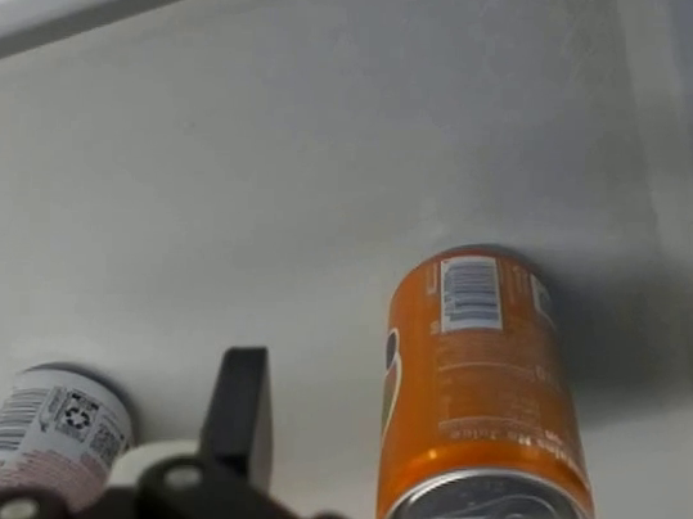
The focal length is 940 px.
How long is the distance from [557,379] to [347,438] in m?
0.122

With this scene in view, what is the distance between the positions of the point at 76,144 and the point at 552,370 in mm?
168

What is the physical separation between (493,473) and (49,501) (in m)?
0.145

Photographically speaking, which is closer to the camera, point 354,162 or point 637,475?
point 354,162

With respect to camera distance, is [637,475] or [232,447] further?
[637,475]

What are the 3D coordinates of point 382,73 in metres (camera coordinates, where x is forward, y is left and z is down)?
(0.287, -0.011, -0.057)

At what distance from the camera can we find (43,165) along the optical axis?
31.3 centimetres

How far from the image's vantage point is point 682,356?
0.334 m

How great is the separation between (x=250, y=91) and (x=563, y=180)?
104 mm

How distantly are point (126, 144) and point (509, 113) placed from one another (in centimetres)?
12.3

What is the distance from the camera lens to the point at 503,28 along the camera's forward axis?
27.7 cm

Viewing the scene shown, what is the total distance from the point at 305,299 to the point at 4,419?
11.4 centimetres

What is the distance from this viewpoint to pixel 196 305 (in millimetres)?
339

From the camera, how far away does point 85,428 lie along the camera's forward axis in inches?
13.16

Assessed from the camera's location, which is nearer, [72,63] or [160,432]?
[72,63]

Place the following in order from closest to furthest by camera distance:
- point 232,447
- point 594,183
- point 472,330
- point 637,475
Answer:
point 232,447 < point 472,330 < point 594,183 < point 637,475

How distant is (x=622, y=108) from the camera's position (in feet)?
0.943

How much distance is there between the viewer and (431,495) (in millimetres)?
235

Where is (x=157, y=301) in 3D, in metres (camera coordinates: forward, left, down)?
(0.339, 0.068, 0.015)

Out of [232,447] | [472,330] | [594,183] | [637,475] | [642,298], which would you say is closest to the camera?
[232,447]

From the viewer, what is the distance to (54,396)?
0.339 meters

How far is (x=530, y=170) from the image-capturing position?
30.1 centimetres

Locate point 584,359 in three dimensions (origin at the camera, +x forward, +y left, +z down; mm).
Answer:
(338, -86, 36)
